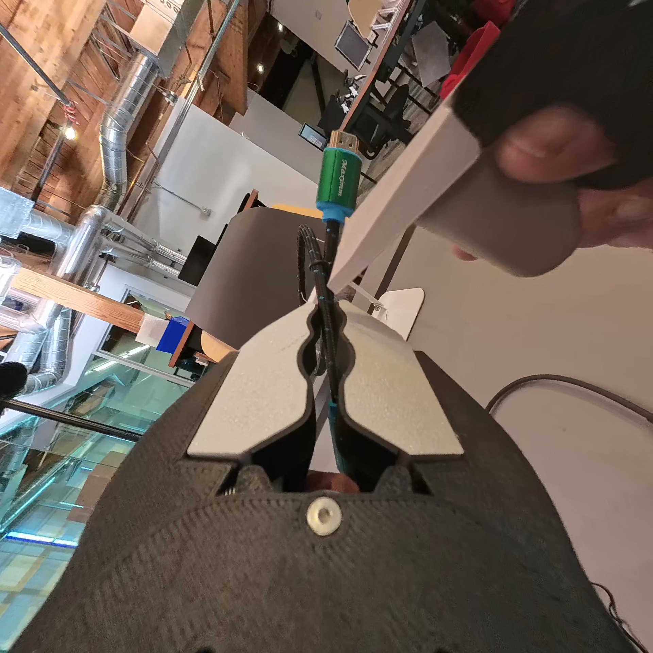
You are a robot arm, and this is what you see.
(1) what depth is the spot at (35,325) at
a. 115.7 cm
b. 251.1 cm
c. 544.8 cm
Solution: b. 251.1 cm
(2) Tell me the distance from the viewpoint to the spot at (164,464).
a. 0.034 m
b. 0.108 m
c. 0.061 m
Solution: c. 0.061 m
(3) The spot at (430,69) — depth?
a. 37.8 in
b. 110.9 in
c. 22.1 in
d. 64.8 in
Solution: b. 110.9 in
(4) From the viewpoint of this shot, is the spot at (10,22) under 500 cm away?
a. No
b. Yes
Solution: b. Yes
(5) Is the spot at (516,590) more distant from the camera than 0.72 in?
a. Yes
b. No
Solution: a. Yes
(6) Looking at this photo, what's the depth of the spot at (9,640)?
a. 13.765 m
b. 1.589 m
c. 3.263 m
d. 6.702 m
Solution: c. 3.263 m
